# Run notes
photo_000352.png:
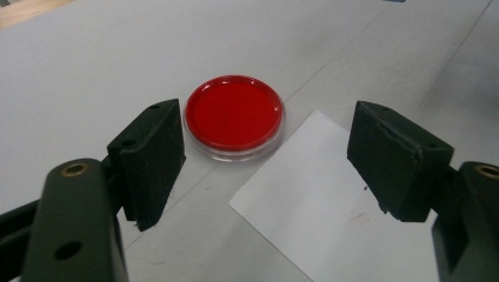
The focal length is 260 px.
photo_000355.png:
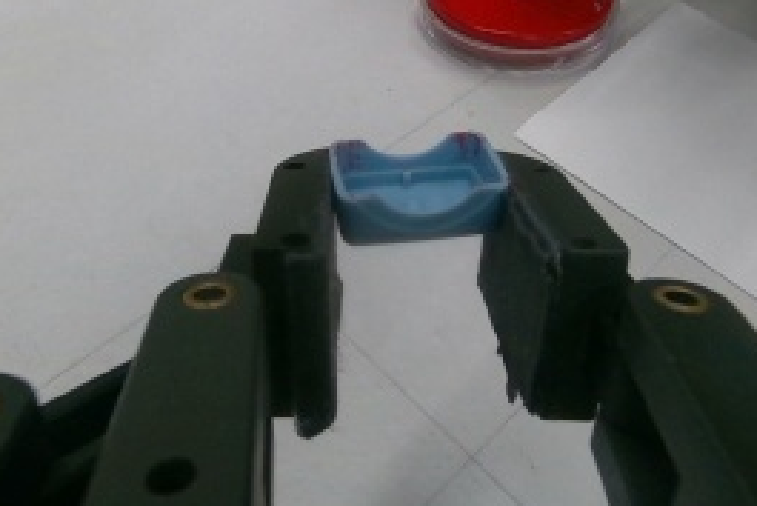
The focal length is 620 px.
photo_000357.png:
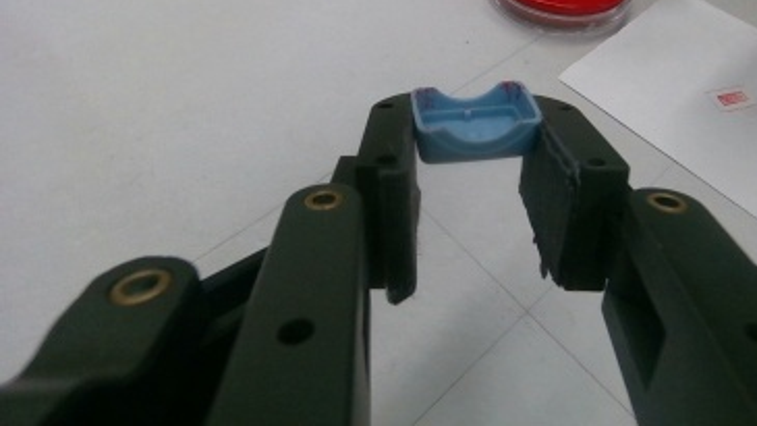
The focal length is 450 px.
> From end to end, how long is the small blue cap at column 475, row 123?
24 mm
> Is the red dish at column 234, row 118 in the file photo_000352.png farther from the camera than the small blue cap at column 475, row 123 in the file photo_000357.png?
yes
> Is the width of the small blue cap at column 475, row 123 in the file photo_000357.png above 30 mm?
no
